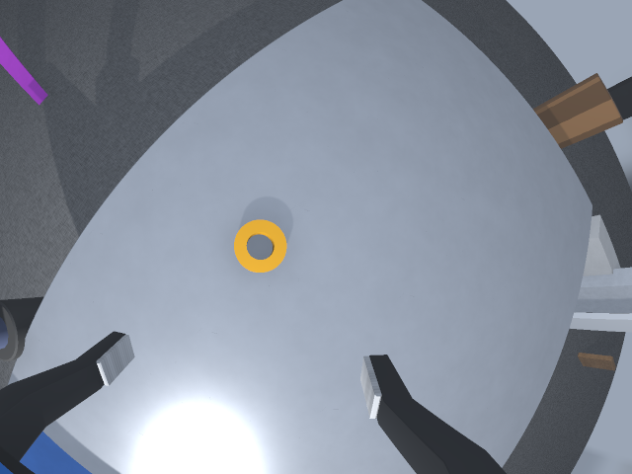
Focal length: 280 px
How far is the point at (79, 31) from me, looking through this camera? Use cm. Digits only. 93.2
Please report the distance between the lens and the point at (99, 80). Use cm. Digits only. 95.8
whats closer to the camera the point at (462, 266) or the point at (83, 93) point at (462, 266)
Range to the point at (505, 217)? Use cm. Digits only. 45.4
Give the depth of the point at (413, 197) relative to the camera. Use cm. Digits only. 40.2
